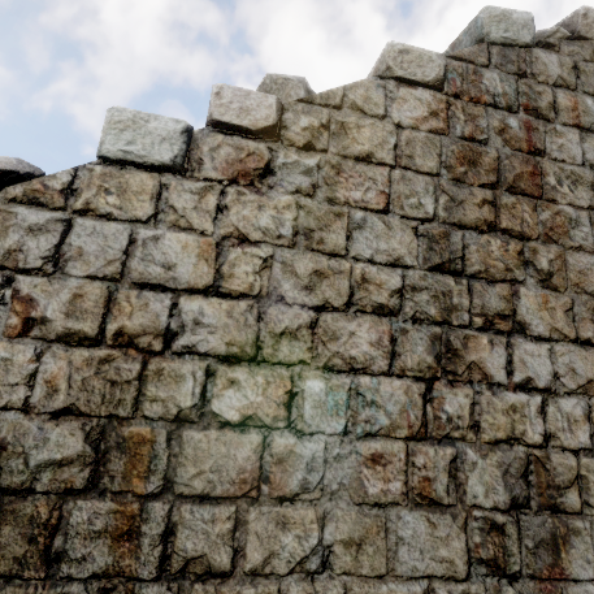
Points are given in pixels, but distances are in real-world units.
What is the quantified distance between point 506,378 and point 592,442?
0.96 meters

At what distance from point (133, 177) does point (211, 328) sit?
53.5 inches

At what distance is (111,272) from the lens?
3.11 metres

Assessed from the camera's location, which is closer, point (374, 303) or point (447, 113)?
point (374, 303)

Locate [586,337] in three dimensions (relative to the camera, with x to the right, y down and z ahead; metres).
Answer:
(2.76, 0.36, 4.04)

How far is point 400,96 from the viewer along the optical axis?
3.97m

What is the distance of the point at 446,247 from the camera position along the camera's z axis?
3.84 m

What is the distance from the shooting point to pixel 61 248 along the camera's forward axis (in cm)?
305

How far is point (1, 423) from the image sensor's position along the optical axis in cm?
283

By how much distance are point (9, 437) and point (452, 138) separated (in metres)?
4.43

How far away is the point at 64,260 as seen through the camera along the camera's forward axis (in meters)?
3.04

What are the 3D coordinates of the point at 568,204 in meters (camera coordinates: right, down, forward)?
(2.82, -0.97, 4.24)

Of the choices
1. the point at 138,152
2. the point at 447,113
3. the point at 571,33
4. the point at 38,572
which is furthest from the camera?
the point at 571,33

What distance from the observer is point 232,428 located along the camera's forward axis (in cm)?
317

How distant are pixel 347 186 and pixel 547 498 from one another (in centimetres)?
312

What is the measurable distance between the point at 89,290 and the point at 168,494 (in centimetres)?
153

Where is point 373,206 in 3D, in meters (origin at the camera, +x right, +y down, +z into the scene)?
(0.70, -0.84, 3.72)

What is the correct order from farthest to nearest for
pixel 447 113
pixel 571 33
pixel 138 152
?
pixel 571 33, pixel 447 113, pixel 138 152

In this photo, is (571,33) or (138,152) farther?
(571,33)

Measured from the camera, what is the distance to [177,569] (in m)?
2.98

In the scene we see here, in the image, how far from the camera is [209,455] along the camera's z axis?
311 centimetres

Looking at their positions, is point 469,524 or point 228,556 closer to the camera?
point 228,556

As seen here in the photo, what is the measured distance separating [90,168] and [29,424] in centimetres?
188
